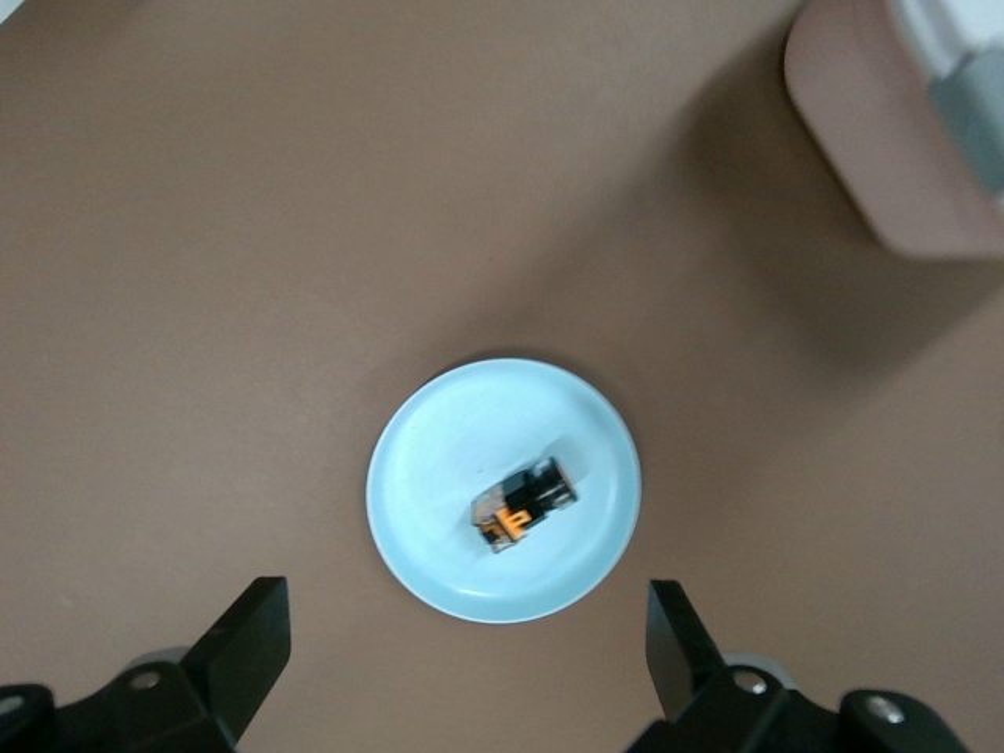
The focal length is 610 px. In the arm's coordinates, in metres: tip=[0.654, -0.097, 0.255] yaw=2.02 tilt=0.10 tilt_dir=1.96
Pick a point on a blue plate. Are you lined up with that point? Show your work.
Blue plate: at (490, 416)
Going straight down, the gripper lands at: (456, 440)
Error right in the picture ≈ 0.023 m
Error up in the picture ≈ 0.016 m
Picture right, in the arm's axes = (cos(yaw), sin(yaw)) = (cos(2.02), sin(2.02)) = (-0.434, 0.901)
Picture up, in the arm's axes = (-sin(yaw), cos(yaw)) = (-0.901, -0.434)
Move = error right × picture right + error up × picture up = 0.023 × (-0.434, 0.901) + 0.016 × (-0.901, -0.434) = (-0.024, 0.014) m
New position = tip + move = (0.654, -0.097) + (-0.024, 0.014) = (0.630, -0.083) m
Length of the move = √((-0.024)² + 0.014²) = 0.028 m
Lined up (within 0.02 m)? 0.028 ≥ 0.02, so no
